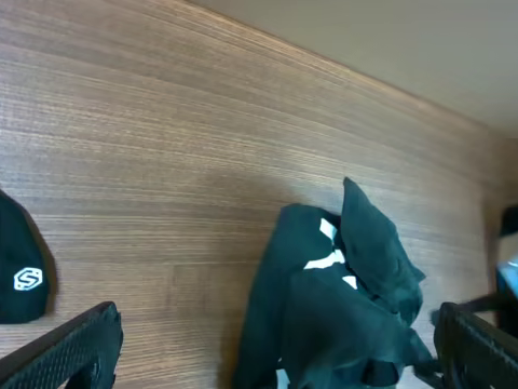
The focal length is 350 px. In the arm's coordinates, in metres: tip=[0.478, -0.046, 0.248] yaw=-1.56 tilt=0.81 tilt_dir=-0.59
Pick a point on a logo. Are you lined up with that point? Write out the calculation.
Logo: at (29, 276)
Where the gripper would land if lowered vertically: (131, 276)
Gap right in the picture ≈ -0.075 m
Gap up in the picture ≈ 0.002 m
Picture right, in the arm's axes = (cos(yaw), sin(yaw)) = (cos(-1.56), sin(-1.56)) = (0.011, -1.000)
Picture up, in the arm's axes = (-sin(yaw), cos(yaw)) = (1.000, 0.011)
Move = gap right × picture right + gap up × picture up = -0.075 × (0.011, -1.000) + 0.002 × (1.000, 0.011) = (0.001, 0.075) m
Goal = tip + move = (0.478, -0.046) + (0.001, 0.075) = (0.479, 0.029) m
Length of the move = √(0.001² + 0.075²) = 0.075 m
Lined up (within 0.02 m)? 0.075 ≥ 0.02, so no
